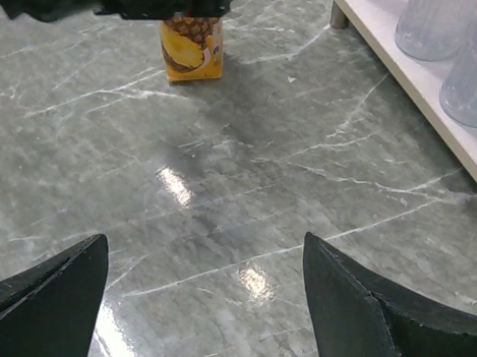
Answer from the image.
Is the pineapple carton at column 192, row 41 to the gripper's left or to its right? Left.
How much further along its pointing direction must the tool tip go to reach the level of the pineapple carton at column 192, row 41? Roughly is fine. ~34 cm.
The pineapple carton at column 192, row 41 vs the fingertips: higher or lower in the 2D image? Higher.
